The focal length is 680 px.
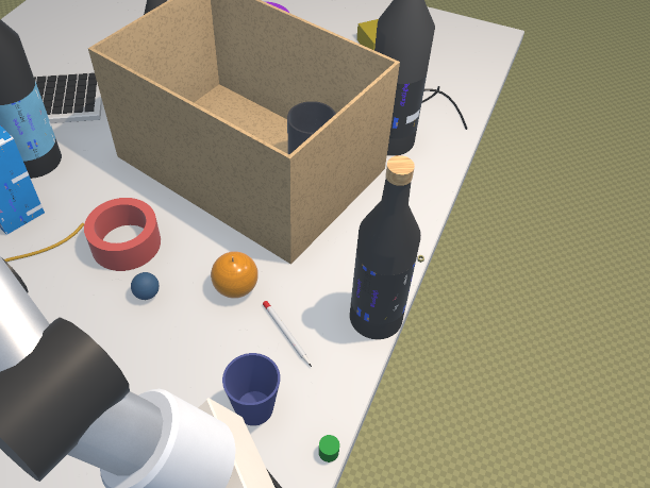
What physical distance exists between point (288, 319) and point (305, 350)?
0.055 metres

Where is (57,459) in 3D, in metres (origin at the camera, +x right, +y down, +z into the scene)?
(-0.150, 0.121, 0.383)

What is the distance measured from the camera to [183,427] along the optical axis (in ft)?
1.424

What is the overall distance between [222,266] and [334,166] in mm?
216

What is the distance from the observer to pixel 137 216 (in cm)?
104.9

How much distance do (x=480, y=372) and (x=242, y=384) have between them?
1156 millimetres

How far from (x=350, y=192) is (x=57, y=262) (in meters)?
0.461

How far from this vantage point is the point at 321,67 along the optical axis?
1097mm

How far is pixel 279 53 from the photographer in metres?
1.138

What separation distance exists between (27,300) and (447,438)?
151.4 centimetres

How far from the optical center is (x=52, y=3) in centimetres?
145.8

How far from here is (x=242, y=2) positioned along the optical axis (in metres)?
1.114

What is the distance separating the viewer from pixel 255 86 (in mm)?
1232

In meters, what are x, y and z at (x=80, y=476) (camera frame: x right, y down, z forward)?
(-0.294, 0.280, 0.819)

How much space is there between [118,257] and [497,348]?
126.0 cm

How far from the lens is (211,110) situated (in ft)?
4.092

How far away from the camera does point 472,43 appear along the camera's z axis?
4.631 feet

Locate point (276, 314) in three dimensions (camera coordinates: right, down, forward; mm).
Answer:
(-69, 99, 965)
